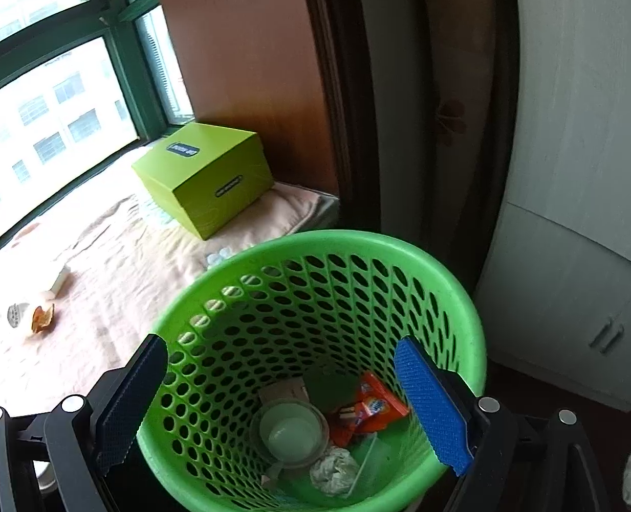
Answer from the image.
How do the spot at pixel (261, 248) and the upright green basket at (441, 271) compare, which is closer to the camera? The upright green basket at (441, 271)
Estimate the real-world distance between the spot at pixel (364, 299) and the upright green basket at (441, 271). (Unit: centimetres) 11.1 cm
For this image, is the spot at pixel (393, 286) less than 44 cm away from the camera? Yes
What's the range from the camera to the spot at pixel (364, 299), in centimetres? 33.4 cm
